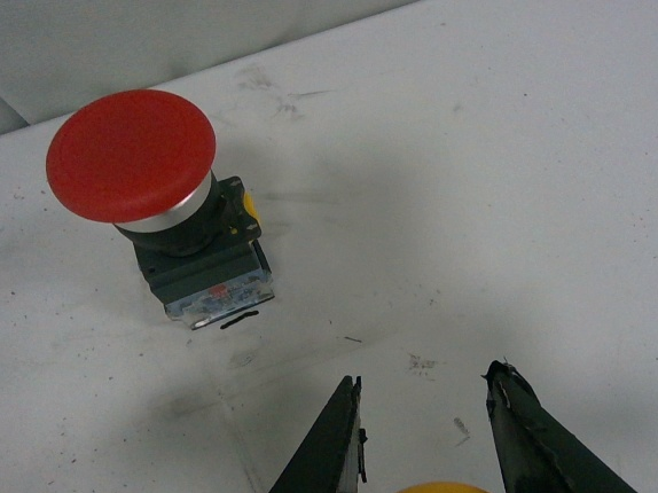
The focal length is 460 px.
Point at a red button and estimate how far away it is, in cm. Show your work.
Location: (133, 151)
Edge pixels: (48, 179), (213, 132)
Apparent span = sqrt((213 - 48)^2 + (179 - 132)^2) = 172 px
Physical span: about 3.7 cm
Depth = focal length * physical span / apparent span = 460 * 3.7 / 172 = 9.9 cm
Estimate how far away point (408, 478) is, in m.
0.142
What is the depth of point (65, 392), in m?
0.153
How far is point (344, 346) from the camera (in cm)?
16.0
